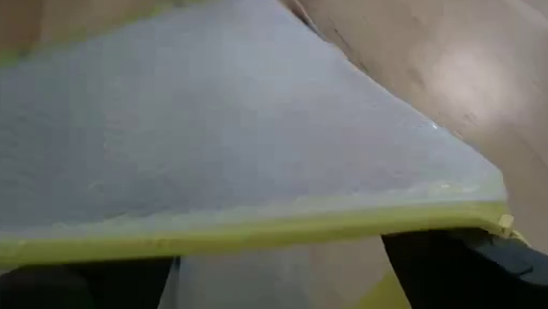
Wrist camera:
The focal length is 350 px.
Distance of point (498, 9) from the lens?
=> That's 30.7 centimeters.
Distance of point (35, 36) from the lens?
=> That's 22.8 centimeters.
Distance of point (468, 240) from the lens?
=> That's 7.4 centimeters.
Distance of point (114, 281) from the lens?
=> That's 6.4 centimeters.
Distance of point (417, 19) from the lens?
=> That's 29.0 centimeters.
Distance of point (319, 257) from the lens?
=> That's 16.7 centimeters.
